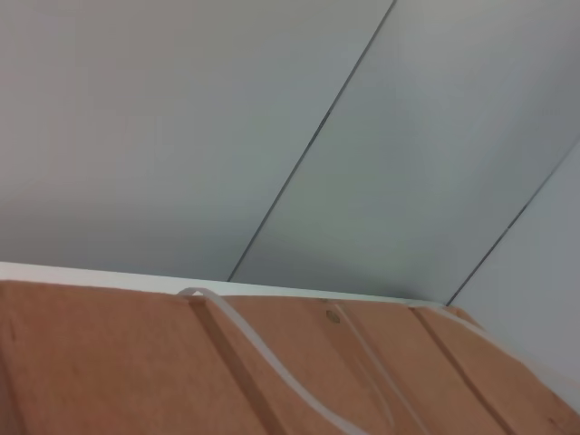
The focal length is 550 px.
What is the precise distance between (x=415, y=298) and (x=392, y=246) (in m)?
0.14

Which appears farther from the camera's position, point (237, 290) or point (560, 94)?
point (560, 94)

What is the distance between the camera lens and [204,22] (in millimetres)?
554

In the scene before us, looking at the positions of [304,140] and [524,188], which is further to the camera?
[524,188]

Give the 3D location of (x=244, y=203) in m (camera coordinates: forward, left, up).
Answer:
(0.693, 0.050, 0.021)

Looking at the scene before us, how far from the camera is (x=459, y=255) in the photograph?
2.945 feet

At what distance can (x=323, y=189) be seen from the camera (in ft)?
2.41

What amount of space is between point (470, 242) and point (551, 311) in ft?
0.50

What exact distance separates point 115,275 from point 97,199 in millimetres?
97

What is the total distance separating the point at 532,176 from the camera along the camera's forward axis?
0.85 m

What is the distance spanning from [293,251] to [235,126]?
0.22m

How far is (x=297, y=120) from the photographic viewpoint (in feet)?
2.17

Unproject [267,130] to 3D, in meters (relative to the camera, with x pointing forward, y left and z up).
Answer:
(0.649, 0.019, 0.106)

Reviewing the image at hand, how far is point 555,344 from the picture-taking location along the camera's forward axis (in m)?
0.81

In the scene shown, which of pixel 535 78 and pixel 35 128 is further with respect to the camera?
pixel 535 78

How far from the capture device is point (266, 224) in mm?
730

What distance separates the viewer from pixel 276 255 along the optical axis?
76.8cm

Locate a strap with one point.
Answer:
[271, 360]
